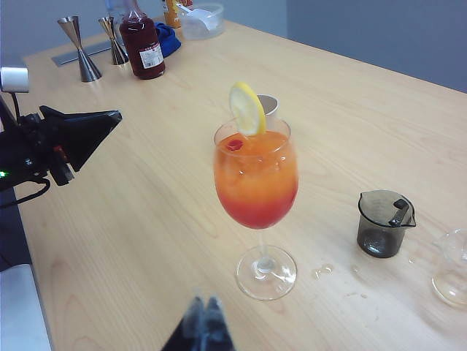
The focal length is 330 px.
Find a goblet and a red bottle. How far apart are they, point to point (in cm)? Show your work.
Goblet: pixel (255, 183), depth ≈ 26.7 cm
Red bottle: pixel (142, 44), depth ≈ 83.2 cm
Difference in the image plane ≈ 41.6 cm
Depth difference = 83.2 - 26.7 = 56.5 cm
Straight-line distance = √(difference in the image plane² + depth difference²) = √(41.6² + 56.5²) = 70.2 cm
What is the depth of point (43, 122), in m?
0.360
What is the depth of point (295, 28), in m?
2.202
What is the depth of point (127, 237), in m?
0.474
